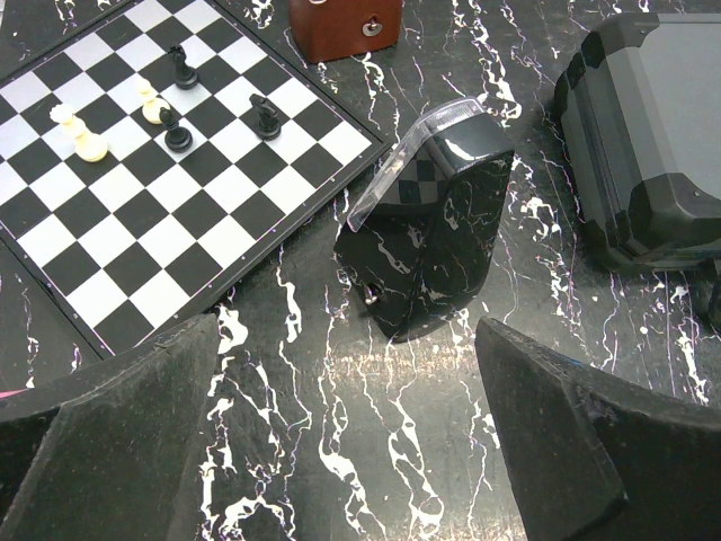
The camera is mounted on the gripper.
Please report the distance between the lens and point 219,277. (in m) 0.365
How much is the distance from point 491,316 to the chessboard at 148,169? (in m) 0.331
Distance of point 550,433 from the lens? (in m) 0.112
